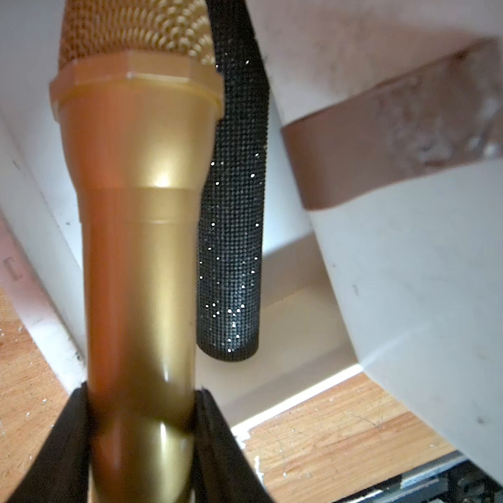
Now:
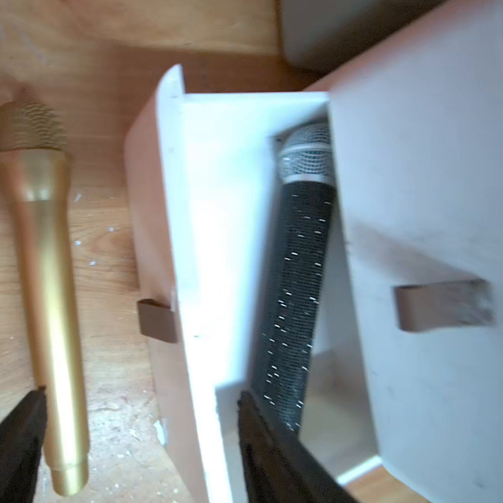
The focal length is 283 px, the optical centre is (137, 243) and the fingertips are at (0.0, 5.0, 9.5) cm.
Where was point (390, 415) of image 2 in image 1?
[360, 319]
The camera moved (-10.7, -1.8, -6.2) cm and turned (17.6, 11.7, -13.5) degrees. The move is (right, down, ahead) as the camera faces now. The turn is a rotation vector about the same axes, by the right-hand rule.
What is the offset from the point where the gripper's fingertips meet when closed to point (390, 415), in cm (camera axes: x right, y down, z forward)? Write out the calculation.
Match in image 1: (360, 319)
Lens distortion: small
With the camera's turn undone = (360, 319) rotated by (-17.6, -11.7, 13.5) degrees = (272, 454)
Parallax in x = 272 - 390 = -118 px
Pixels from centre = 272 - 137 = 135 px
Depth = (focal length × move right - pixels from centre × move ahead) / parallax = (283 × (-10.7) - 135 × (-6.2)) / (-118) = (-3028.1 - (-837)) / (-118) = -2191.1 / (-118) = 18.6 cm
Right of the camera ≈ 16.7 cm
Down from the camera ≈ 10.7 cm
Offset = (right, down, depth) - fingertips = (16.7, 10.7, 18.6) - (0.0, 5.0, 9.5) = (16.7, 5.7, 9.1) cm
Between the fingers? no
